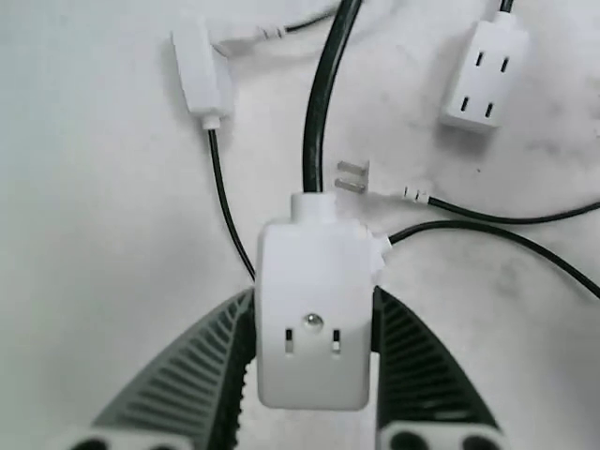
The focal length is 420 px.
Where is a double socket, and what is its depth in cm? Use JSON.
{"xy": [485, 70], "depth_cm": 20.4}
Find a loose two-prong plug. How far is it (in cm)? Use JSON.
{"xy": [352, 179], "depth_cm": 24.3}
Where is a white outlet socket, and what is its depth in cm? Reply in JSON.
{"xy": [311, 328], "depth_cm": 11.2}
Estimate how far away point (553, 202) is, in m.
0.226
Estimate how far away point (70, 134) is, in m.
0.269
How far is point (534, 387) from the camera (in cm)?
24.4
